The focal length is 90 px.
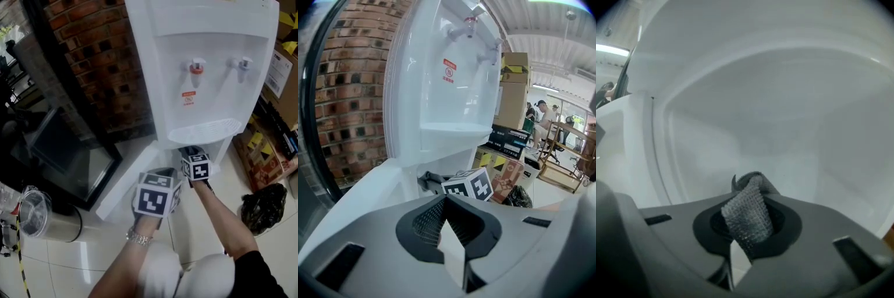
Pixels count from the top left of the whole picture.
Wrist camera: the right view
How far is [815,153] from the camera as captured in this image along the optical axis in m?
0.16

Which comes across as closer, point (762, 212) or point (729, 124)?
point (762, 212)

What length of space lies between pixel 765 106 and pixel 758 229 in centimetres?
21.4

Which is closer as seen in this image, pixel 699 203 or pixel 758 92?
pixel 699 203

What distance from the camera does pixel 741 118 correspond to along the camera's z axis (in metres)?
0.20

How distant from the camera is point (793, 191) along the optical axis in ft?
0.60

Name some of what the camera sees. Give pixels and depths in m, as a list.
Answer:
- grey knitted cloth (747, 210): 0.071 m

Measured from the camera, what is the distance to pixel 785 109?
0.18 meters

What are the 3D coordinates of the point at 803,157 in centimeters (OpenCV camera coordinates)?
(13.2, 2.1, 17.3)

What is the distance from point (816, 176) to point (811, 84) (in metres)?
0.22

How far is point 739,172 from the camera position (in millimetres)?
220

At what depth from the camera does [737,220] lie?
0.215 feet

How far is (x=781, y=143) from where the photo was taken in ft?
0.61

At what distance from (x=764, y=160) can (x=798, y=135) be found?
3.82 inches

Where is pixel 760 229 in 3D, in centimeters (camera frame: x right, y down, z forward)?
(1.3, 7.2, 6.3)

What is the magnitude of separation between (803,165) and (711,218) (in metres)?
0.20

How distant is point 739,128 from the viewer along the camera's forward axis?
21.1 cm

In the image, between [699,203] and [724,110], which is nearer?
[699,203]
